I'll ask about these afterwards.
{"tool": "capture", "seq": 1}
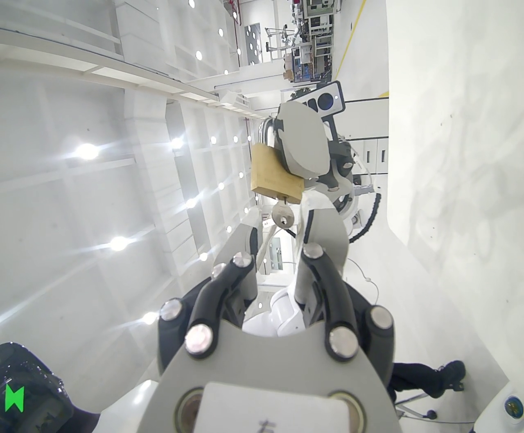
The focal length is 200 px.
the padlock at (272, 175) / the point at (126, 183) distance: 3.98 m
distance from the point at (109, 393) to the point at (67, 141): 4.01 m
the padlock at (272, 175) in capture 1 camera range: 0.13 m
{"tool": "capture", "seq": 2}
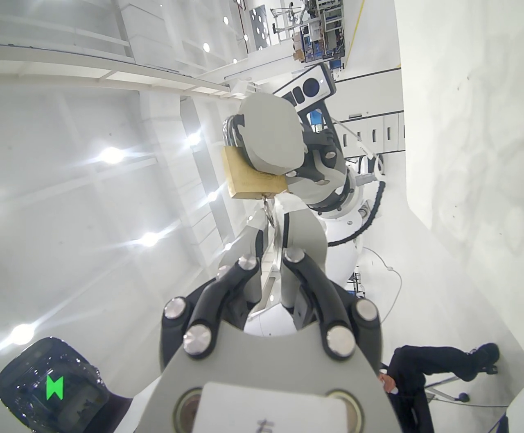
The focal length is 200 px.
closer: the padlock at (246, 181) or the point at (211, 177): the padlock at (246, 181)
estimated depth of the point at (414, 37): 0.31 m
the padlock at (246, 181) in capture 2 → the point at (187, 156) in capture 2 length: 4.35 m
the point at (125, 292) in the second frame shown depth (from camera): 3.13 m
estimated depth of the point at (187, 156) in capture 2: 4.01 m
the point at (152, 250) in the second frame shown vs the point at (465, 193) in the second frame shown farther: the point at (152, 250) in the second frame shown
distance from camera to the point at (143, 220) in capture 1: 3.53 m
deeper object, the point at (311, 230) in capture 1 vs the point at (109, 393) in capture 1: the point at (109, 393) in capture 1
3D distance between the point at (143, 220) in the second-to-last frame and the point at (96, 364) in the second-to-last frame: 2.41 m
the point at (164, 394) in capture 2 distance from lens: 0.05 m
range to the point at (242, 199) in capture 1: 6.07 m
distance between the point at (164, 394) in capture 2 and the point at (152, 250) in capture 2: 4.15 m
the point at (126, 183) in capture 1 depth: 3.25 m
